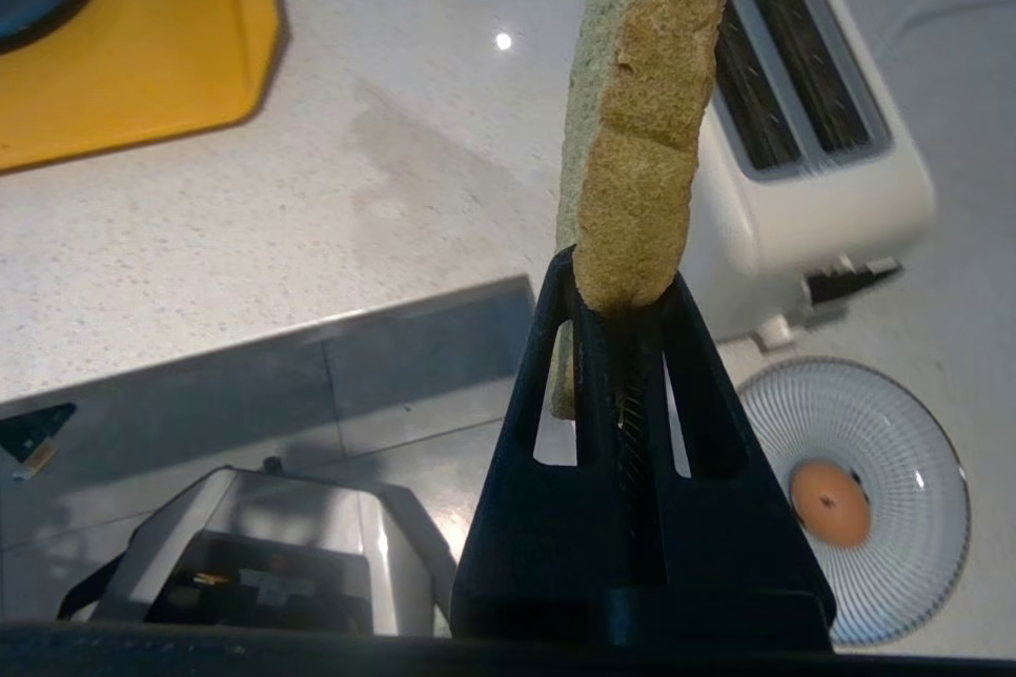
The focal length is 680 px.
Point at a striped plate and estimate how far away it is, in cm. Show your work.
Position in the image: (911, 425)
Endpoints: (822, 356), (925, 623)
Span in pixels = √((925 − 822)² + (623 − 356)²) = 286 px
True span ≈ 18.0 cm
Depth = focal length × true span ÷ span in pixels = 680 × 18.0 ÷ 286 = 42.8 cm
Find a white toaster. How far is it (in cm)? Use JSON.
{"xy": [806, 161], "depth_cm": 36.6}
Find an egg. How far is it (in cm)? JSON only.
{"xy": [829, 504], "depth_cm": 42.7}
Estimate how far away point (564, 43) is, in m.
0.57
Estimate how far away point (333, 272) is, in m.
0.50
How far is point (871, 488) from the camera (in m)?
0.47
